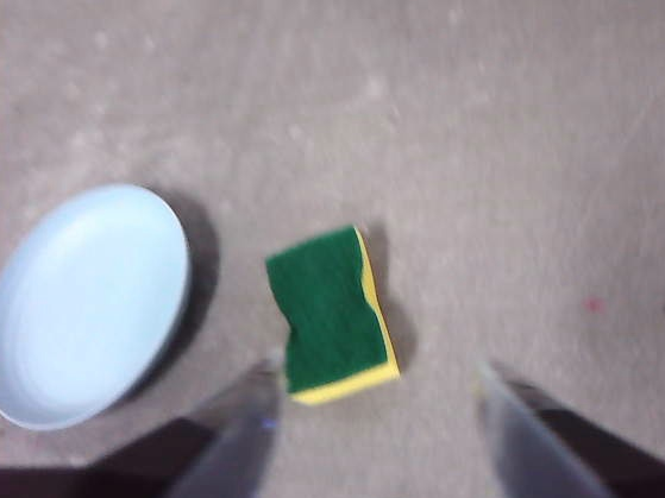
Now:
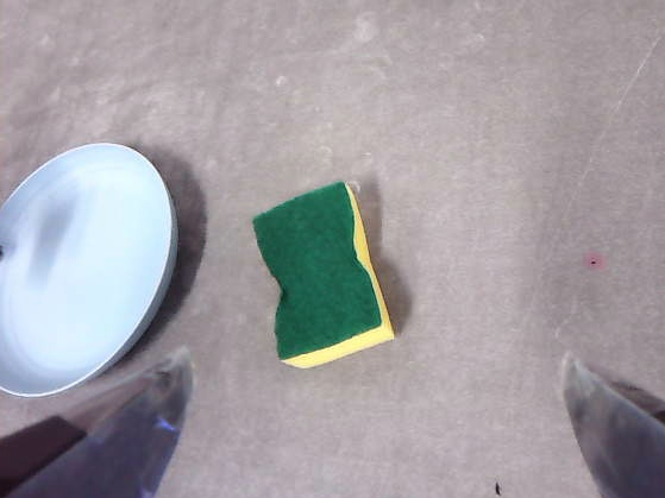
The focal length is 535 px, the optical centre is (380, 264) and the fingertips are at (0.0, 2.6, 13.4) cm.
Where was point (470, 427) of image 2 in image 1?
[474, 465]
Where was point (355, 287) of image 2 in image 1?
[362, 325]
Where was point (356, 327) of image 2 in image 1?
[362, 365]
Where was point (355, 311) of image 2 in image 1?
[362, 350]
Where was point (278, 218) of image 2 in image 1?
[290, 259]
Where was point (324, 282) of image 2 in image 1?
[332, 321]
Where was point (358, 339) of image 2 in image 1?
[364, 376]
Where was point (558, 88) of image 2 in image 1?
[558, 143]
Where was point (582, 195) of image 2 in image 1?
[581, 242]
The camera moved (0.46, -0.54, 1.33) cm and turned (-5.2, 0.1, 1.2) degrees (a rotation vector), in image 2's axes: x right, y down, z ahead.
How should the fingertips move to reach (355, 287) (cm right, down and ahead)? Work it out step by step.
Match in image 1: (362, 325)
Lens distortion: small
Without the rotation = (362, 325) rotated by (5.2, -0.1, -1.2) degrees = (362, 277)
Disparity in y = 277 - 287 = -10 px
Pixels from centre = 277 - 264 = 13 px
Depth = (focal length * move down - pixels from centre * move ahead) / disparity = (535 * (-0.54) - 13 * 1.33) / (-10) = (-288.9 - 17.29) / (-10) = -306.19 / (-10) = 30.6 cm
Right of the camera = (x - centre x) * depth / focal length = (355 - 380) * 30.6 / 535 = -1.4 cm
Down from the camera = (y - centre y) * depth / focal length = (287 - 264) * 30.6 / 535 = 1.3 cm
From the fingertips = (right, down, depth) - fingertips = (-1.4, 1.3, 30.6) - (0.0, 2.6, 13.4) = (-1.4, -1.3, 17.2) cm
Between the fingers? no
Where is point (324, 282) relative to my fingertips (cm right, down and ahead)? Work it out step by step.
Match in image 1: (332, 321)
Lens distortion: small
Without the rotation = (332, 321) rotated by (5.2, -0.1, -1.2) degrees = (332, 273)
Disparity in y = 273 - 282 = -9 px, too small to triangulate
Depth ~ 31.6 cm
Right of the camera = (x - centre x) * depth / focal length = (324 - 380) * 31.6 / 535 = -3.3 cm
Down from the camera = (y - centre y) * depth / focal length = (282 - 264) * 31.6 / 535 = 1.1 cm
From the fingertips = (right, down, depth) - fingertips = (-3.3, 1.1, 31.6) - (0.0, 2.6, 13.4) = (-3.3, -1.5, 18.2) cm
Between the fingers? no
